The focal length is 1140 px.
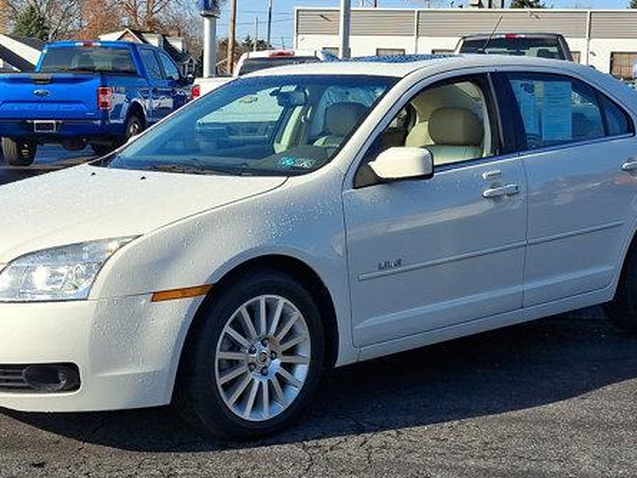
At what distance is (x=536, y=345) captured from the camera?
6508mm

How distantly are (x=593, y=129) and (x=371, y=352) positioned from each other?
2.01 m

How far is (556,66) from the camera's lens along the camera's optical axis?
20.5ft

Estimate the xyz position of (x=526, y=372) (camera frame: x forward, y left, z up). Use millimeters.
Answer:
(5913, -1070, -690)

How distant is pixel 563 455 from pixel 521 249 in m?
1.31

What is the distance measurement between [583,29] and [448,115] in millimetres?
61743

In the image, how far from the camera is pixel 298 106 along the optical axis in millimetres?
5674

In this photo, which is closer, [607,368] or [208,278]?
[208,278]

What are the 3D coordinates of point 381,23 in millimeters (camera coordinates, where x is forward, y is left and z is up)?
(66829, -3704, 12669)

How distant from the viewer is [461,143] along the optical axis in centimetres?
571

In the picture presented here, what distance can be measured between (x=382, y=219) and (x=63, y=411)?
5.29 ft

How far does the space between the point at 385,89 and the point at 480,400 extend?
1545 millimetres

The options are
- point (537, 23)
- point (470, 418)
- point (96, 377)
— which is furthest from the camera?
point (537, 23)

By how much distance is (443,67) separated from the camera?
573 centimetres

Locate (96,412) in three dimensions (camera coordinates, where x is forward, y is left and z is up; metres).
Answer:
(5.11, 1.00, -0.78)

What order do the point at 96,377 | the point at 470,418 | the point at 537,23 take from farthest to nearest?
the point at 537,23, the point at 470,418, the point at 96,377

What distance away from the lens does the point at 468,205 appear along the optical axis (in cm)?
540

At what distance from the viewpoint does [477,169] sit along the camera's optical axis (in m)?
5.53

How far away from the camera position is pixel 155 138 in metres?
5.97

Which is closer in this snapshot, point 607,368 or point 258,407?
point 258,407

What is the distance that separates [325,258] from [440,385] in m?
1.17

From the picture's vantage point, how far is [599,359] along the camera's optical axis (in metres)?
6.16

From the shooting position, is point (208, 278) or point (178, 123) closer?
point (208, 278)
